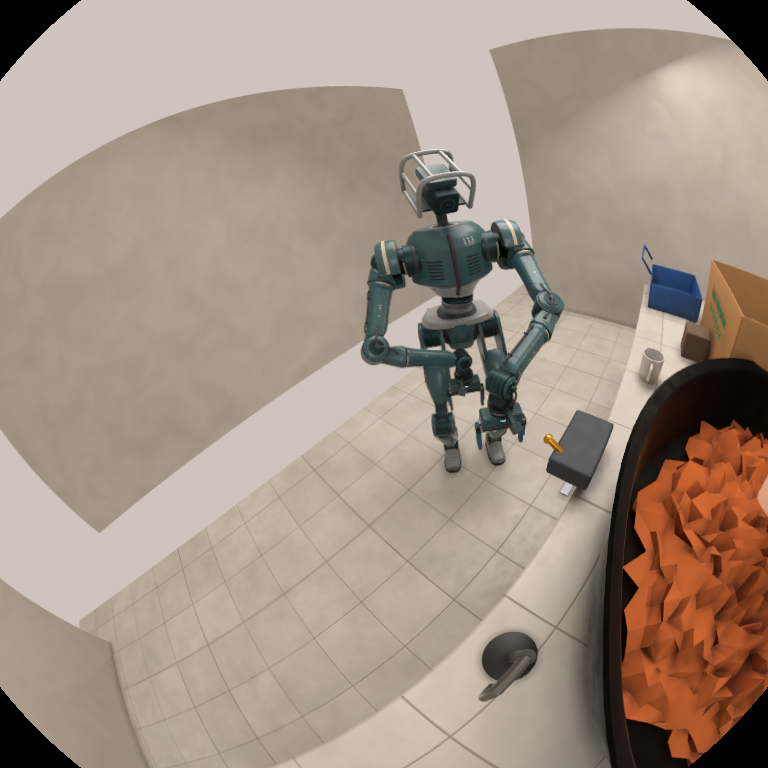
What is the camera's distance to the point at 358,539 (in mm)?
1388

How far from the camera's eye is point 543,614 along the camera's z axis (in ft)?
1.31

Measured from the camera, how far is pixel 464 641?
0.41m

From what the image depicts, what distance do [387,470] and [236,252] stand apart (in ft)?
6.68

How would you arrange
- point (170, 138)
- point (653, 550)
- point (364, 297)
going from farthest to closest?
point (364, 297) → point (170, 138) → point (653, 550)

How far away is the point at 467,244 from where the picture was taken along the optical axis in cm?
83.6

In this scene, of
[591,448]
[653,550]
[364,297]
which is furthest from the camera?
[364,297]

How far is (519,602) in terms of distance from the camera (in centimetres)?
44.1

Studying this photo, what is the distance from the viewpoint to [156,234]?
5.096ft

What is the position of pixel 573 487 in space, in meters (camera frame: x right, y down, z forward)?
(0.989, 0.540, 1.254)

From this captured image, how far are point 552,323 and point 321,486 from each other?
1564 millimetres

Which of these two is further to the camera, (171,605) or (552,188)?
(552,188)

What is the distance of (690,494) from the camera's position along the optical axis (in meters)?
0.37

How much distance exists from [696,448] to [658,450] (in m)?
0.12

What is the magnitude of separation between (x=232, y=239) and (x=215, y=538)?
2.24 metres

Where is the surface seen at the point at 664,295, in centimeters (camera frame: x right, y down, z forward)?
(144.6, -45.6, 97.9)

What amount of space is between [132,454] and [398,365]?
8.291 feet

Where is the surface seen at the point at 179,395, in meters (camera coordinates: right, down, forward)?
(-1.725, 0.097, 2.075)

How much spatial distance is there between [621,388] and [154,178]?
10.001 feet

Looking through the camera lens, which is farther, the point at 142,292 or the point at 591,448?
the point at 142,292

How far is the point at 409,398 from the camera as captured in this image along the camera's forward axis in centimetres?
220.3

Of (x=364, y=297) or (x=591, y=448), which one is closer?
(x=591, y=448)

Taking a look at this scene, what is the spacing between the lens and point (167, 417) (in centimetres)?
204.1
